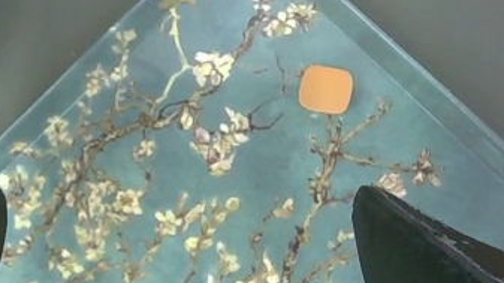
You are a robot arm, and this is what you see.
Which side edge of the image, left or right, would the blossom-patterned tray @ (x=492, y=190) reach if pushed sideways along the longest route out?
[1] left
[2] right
[1]
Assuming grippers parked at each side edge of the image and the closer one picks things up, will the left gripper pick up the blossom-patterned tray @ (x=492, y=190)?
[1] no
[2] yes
[1]
